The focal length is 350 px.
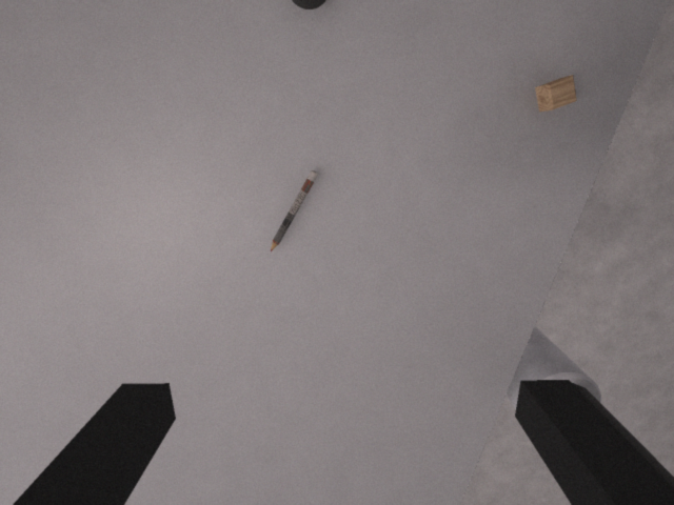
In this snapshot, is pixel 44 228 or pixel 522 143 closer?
pixel 522 143

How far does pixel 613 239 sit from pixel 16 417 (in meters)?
1.449

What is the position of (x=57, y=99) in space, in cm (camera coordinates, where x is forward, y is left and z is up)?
(31.9, 25.4, 13.9)

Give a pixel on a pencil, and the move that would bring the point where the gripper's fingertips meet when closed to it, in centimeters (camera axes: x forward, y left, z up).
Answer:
(294, 208), offset (24.0, 4.4, 8.5)

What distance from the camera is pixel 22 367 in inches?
16.01

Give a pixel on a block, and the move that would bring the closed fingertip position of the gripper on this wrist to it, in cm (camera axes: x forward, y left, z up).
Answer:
(556, 94), offset (19.5, -18.4, 17.7)

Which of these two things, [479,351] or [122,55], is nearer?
[122,55]

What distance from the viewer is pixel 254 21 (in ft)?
0.985

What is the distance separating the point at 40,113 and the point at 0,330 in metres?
0.249

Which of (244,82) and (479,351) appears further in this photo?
(479,351)

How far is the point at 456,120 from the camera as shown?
32.4 cm

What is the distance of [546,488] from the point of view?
1.425 m

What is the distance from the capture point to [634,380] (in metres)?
1.264

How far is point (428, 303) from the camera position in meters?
0.382

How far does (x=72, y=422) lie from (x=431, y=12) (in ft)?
1.947

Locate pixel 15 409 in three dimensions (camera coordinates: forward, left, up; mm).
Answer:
(425, 389, -191)

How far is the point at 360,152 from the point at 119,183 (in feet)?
0.775

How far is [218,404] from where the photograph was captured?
42.3 cm

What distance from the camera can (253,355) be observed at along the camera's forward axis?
0.402 m
